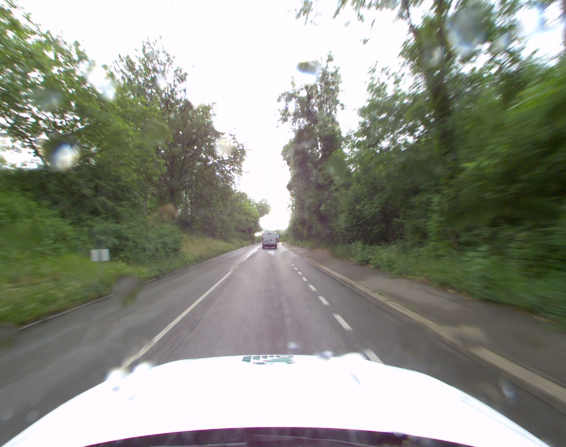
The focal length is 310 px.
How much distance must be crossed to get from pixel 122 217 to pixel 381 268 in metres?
13.2

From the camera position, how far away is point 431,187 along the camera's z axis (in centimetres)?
1127

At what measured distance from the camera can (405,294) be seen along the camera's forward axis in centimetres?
752

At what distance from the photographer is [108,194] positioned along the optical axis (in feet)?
54.1

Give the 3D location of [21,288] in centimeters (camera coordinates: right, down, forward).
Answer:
(-608, 150, 688)

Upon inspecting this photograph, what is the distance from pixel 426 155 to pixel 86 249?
1338 centimetres

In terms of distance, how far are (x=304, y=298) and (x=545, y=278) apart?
477 centimetres

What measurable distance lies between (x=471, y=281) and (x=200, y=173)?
30.8 meters

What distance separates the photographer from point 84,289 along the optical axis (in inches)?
342

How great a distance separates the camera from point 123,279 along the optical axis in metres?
10.9

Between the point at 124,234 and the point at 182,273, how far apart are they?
3438mm

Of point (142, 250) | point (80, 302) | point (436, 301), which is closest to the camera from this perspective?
point (436, 301)

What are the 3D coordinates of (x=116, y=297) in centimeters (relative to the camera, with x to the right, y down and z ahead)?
(-521, 227, 944)

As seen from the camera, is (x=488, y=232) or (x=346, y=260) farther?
(x=346, y=260)

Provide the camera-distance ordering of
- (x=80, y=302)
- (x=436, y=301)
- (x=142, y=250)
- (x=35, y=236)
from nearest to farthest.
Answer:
1. (x=436, y=301)
2. (x=80, y=302)
3. (x=35, y=236)
4. (x=142, y=250)

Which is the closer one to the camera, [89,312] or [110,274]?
[89,312]

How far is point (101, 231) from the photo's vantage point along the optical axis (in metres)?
13.9

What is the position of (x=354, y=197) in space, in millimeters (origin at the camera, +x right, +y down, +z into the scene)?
(3929, -1434, 18099)

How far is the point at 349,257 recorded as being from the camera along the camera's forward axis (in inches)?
713

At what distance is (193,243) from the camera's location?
28.8 meters

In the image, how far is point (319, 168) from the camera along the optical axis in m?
23.1

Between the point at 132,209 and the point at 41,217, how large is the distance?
7.22m

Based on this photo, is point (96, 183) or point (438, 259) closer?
point (438, 259)
